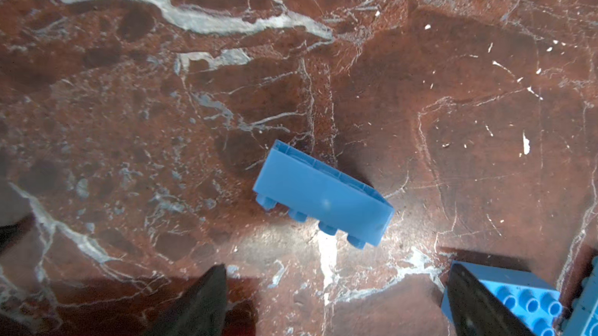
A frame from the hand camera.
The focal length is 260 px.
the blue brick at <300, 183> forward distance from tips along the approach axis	3 centimeters.
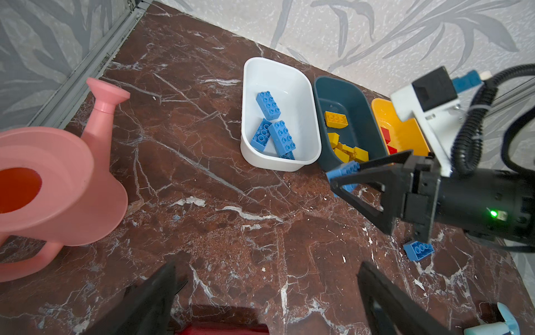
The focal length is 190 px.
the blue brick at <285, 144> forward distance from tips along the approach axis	30 centimeters.
